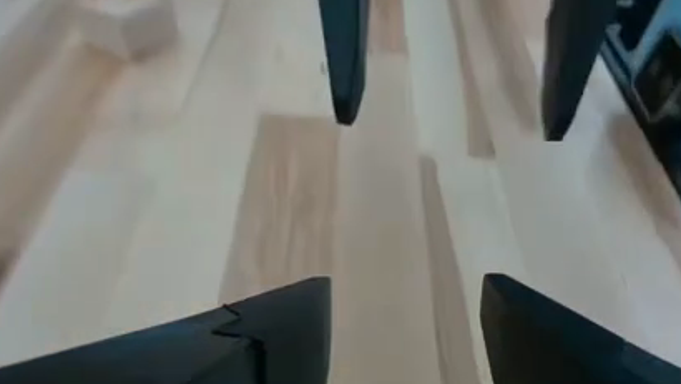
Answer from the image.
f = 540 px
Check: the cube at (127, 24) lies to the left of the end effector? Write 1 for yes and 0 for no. 1
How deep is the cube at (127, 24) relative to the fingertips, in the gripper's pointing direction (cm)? 24.2 cm.
